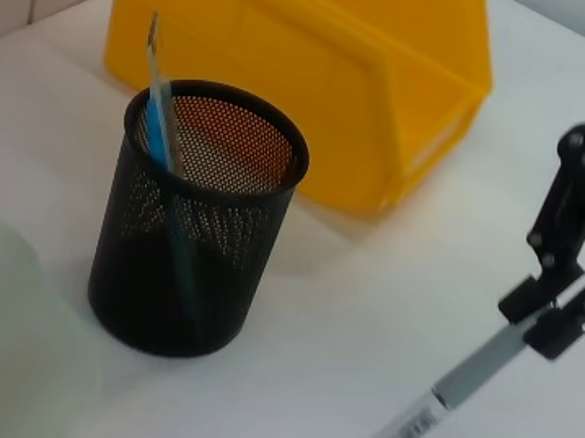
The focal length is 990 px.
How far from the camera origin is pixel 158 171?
0.405m

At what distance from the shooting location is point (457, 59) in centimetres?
62.4

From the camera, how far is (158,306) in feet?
1.473

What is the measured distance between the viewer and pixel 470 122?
24.80 inches

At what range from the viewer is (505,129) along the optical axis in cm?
71.7

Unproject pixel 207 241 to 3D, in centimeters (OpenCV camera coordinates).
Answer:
(-3.6, 1.0, 42.5)

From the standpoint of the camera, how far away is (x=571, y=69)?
2.699ft

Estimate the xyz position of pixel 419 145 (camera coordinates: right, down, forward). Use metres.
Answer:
(0.071, -0.041, 0.552)

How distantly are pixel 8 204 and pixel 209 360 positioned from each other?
13.5 cm

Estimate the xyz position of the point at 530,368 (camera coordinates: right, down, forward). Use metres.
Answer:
(0.127, 0.080, 0.532)

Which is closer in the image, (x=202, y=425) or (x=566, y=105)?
(x=202, y=425)

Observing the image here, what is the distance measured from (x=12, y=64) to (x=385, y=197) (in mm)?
242

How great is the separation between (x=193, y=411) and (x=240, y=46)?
210 mm

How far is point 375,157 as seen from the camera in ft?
1.764

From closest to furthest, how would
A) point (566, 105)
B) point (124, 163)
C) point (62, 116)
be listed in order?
point (124, 163)
point (62, 116)
point (566, 105)

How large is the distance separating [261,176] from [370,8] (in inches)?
8.33

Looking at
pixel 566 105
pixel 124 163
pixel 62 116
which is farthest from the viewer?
pixel 566 105

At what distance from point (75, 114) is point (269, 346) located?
0.194 meters

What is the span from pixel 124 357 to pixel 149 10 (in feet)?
0.716

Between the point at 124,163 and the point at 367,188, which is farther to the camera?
the point at 367,188

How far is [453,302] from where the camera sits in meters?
0.555

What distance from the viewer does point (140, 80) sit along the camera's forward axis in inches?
24.04
